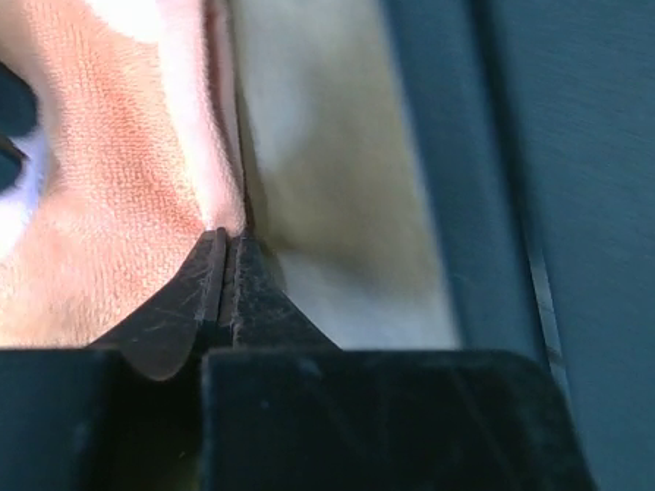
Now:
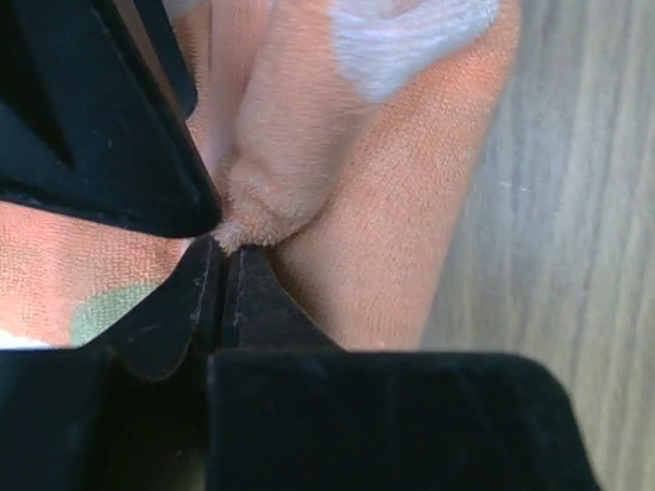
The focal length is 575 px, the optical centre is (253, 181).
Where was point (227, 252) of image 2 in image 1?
on the gripper
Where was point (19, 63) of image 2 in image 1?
out of view
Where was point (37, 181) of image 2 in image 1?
moved
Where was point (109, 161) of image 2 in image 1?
moved
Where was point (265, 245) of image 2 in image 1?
moved
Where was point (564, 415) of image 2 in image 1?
on the gripper
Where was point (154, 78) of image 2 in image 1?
moved
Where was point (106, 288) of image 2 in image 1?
out of view
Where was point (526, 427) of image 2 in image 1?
on the gripper
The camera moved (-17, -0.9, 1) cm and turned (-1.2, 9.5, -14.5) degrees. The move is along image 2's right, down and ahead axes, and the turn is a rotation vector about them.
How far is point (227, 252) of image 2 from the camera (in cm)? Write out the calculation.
Same point in image 1: it moves with the camera, so can't triangulate
Estimated depth ≈ 13.0 cm
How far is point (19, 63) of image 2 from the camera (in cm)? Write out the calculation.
Same point in image 1: out of view, so can't triangulate
Estimated depth ≈ 9.1 cm
